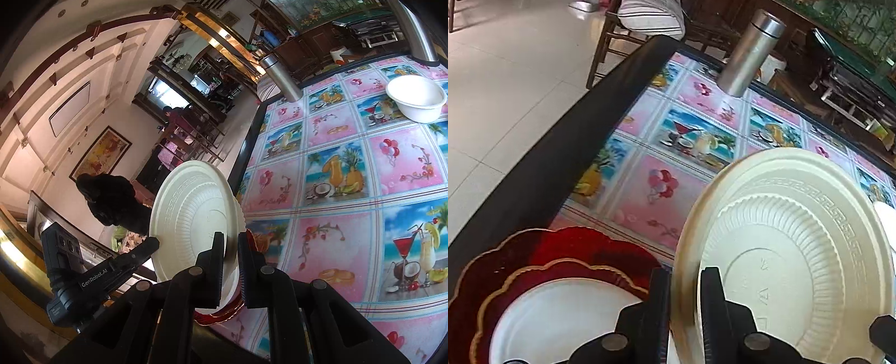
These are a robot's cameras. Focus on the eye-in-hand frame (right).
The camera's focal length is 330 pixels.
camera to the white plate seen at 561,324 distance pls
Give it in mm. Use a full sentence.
The white plate seen at 561,324 appears at a camera distance of 189 millimetres.

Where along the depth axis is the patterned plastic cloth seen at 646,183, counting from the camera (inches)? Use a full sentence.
From the viewpoint of this photo, the patterned plastic cloth seen at 646,183 is 16 inches away.

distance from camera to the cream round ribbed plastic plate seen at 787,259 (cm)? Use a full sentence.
From the viewpoint of this photo, the cream round ribbed plastic plate seen at 787,259 is 19 centimetres away.

